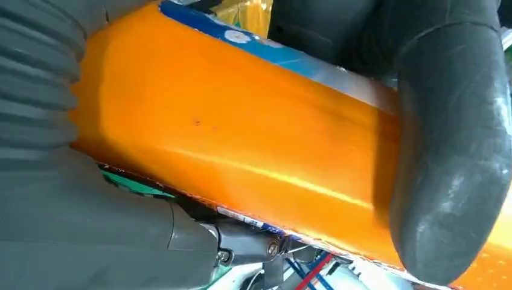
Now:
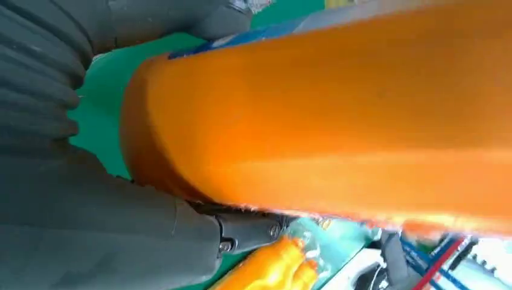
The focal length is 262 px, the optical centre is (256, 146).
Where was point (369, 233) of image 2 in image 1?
hidden
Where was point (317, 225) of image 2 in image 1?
hidden
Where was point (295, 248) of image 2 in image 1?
hidden
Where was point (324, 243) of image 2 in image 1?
hidden
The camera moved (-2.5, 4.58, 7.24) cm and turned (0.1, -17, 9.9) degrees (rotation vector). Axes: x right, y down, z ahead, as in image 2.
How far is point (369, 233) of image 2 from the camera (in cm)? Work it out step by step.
In image 1: hidden, so can't triangulate
Depth ~ 77.2 cm
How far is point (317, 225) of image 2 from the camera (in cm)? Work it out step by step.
In image 1: hidden, so can't triangulate
Depth ~ 51.8 cm
